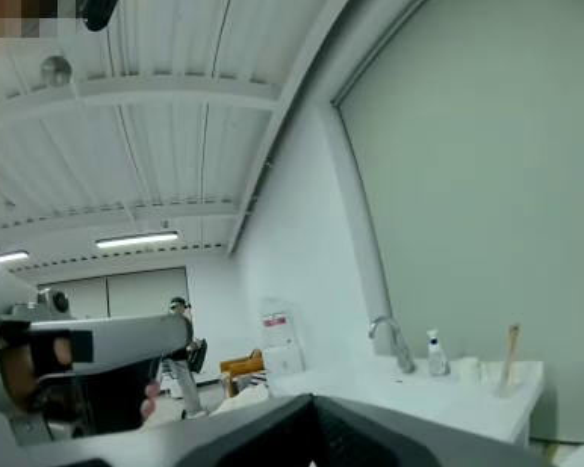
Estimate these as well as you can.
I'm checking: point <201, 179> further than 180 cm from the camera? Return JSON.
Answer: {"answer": true}
